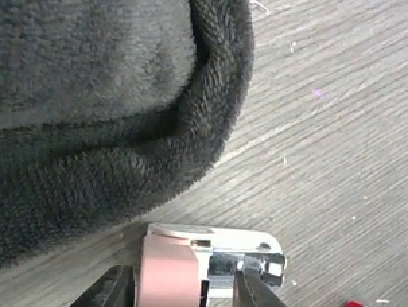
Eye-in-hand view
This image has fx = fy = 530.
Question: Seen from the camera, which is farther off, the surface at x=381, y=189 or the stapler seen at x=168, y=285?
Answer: the surface at x=381, y=189

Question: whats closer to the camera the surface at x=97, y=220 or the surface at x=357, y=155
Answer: the surface at x=97, y=220

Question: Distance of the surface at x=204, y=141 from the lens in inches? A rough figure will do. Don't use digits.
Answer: five inches

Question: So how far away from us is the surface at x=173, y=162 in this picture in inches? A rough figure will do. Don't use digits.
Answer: five inches

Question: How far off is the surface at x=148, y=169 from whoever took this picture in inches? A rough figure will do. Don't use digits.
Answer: five inches

